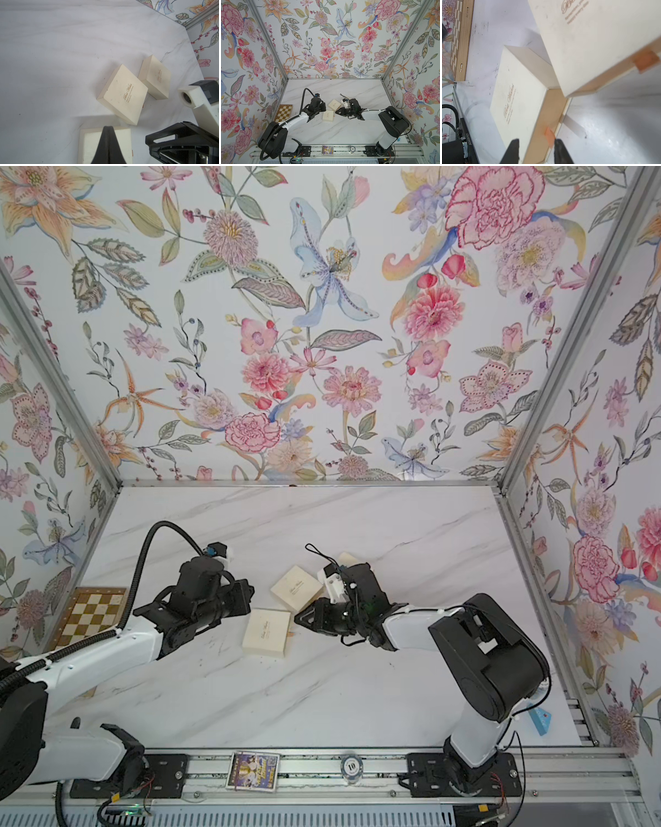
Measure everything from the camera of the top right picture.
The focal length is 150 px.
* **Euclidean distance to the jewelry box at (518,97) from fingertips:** 5.3 centimeters.
